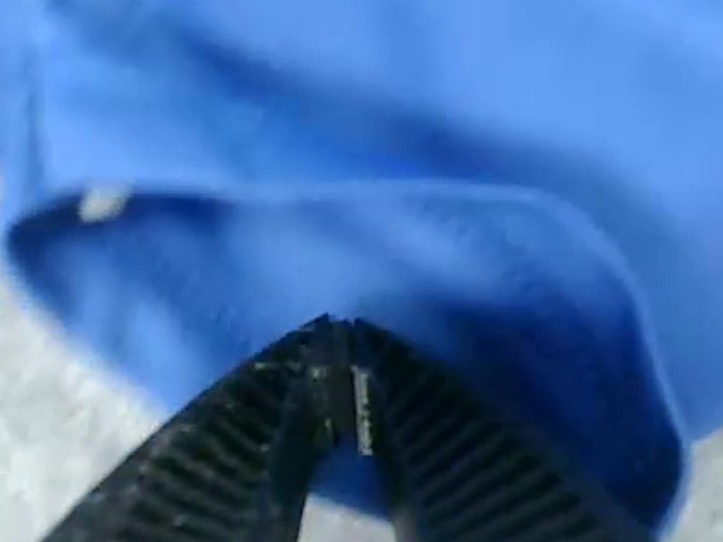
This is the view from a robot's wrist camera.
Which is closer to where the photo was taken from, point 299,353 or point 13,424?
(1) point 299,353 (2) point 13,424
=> 1
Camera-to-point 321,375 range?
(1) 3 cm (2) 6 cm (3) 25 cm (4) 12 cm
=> 4
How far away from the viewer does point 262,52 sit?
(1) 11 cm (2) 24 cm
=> 1
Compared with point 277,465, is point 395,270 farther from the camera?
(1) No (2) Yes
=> 2
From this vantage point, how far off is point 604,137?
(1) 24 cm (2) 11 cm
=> 2
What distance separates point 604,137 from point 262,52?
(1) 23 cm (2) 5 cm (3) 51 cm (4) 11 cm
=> 2
